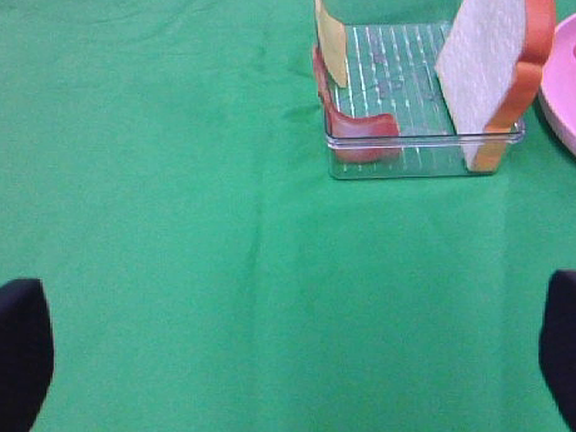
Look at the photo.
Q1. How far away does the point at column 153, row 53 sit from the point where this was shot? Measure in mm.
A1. 526 mm.

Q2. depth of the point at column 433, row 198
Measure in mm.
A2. 435 mm.

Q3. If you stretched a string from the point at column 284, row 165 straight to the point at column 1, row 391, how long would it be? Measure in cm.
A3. 35.7 cm.

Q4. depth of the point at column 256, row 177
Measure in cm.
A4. 44.9 cm.

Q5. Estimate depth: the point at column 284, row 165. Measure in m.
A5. 0.454 m.

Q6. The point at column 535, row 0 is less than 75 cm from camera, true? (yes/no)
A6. Yes.

